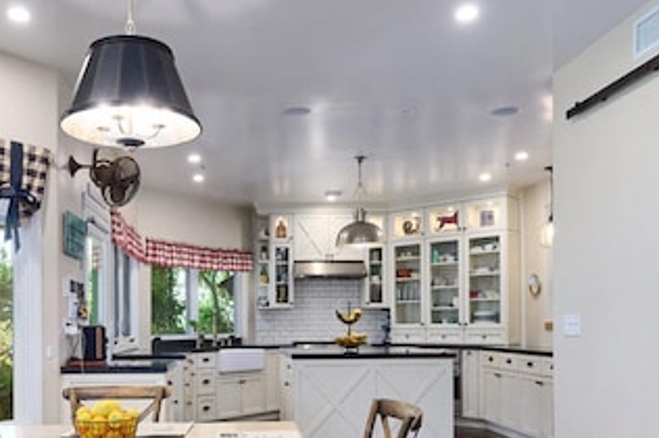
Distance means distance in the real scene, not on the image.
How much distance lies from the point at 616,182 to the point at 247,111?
97.0 inches

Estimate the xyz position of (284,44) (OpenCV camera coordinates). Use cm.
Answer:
(-28, -96, 380)

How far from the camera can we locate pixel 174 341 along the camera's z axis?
6832 millimetres

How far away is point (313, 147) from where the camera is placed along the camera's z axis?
592cm

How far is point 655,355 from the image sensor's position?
3332 millimetres

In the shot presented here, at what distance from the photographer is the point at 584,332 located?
3.93 m

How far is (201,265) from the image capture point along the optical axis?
7680 mm

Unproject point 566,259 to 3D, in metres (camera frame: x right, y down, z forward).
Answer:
(1.38, 0.27, 4.16)

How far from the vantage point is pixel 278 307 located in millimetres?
8178

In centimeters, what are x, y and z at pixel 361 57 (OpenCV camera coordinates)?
(16, -93, 406)

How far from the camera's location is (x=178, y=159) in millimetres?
6061

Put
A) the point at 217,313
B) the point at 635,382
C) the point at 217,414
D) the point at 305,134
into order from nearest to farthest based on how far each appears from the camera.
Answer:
the point at 635,382, the point at 305,134, the point at 217,414, the point at 217,313

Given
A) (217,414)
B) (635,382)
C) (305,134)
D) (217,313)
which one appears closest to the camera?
(635,382)

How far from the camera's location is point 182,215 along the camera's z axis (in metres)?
7.61

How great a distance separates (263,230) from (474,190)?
2.56 meters

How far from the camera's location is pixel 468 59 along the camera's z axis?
4178 mm

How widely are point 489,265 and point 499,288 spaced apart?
1.03 ft

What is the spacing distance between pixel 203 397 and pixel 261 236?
2501mm

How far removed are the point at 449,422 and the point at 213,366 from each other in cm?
256

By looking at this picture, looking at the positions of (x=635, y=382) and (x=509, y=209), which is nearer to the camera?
(x=635, y=382)

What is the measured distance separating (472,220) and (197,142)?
11.9 ft

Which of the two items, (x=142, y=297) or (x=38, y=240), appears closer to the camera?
(x=38, y=240)

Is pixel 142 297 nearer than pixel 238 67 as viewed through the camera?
No
